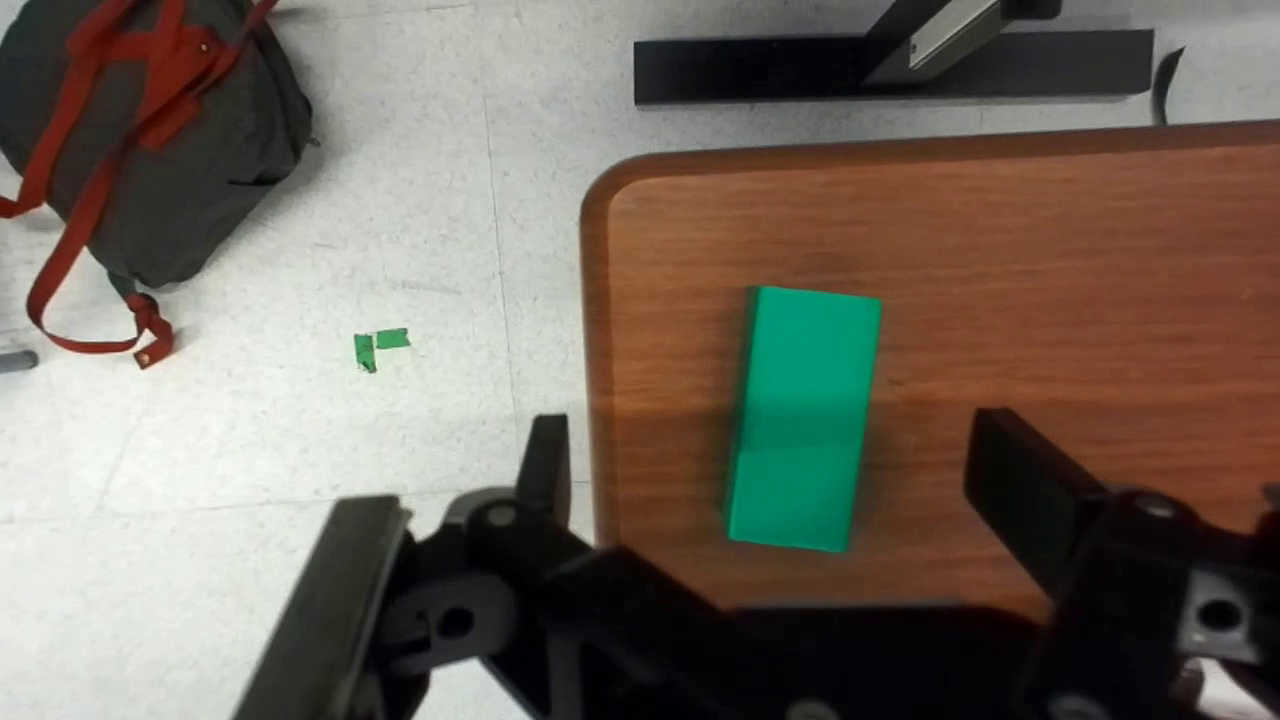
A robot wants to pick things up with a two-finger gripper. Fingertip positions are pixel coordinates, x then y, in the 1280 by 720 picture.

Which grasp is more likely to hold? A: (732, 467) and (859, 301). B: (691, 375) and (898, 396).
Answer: B

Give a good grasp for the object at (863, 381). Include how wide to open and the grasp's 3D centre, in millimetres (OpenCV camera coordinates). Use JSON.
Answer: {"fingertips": [[690, 398], [893, 422]], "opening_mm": 50, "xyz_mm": [37, 12, 181]}

